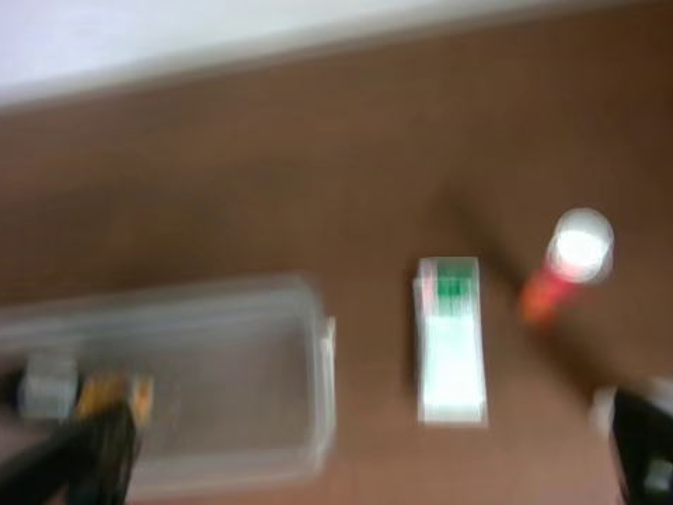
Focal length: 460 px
Q: Pixel (x=128, y=70) nearer to the lens than the white cap at (x=568, y=264)? Return a boolean.
A: false
Q: How far do you reckon pixel (x=595, y=48) is from the white cap at (x=568, y=264)?
A: They're about 0.356 m apart.
Q: From the camera's viewpoint, is pixel (x=56, y=110) closer in than pixel (x=111, y=474)? Return a boolean.
A: false
Q: How far into the scene is pixel (x=595, y=48), counting from the camera?
A: About 0.499 m from the camera.
Q: Work out how far pixel (x=363, y=348) is from pixel (x=295, y=199).
A: Straight line: 0.177 m.
Q: what is distance between pixel (x=56, y=110) and pixel (x=540, y=260)
A: Best guess: 0.624 m.
Q: What's the front-to-back distance from pixel (x=363, y=348) to pixel (x=295, y=199), relative to the camera?
A: About 0.074 m.
